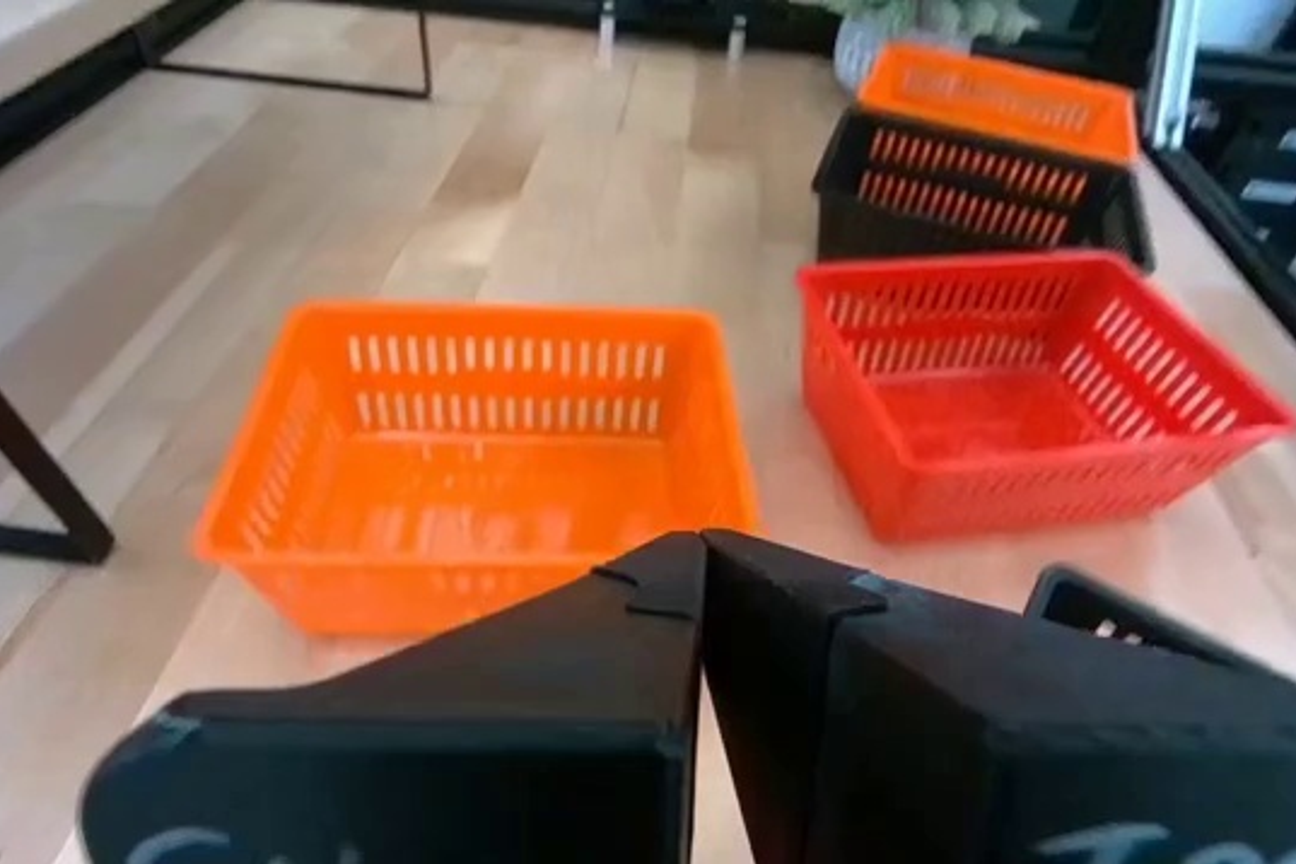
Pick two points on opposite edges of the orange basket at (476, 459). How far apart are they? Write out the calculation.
Physical size ≈ 15.0 cm
Edge pixels: (222, 464), (751, 478)
Size in the image = √((751 − 222)² + (478 − 464)²) = 529 px
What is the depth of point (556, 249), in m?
0.404
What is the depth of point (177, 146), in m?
0.446
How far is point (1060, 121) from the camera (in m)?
0.480
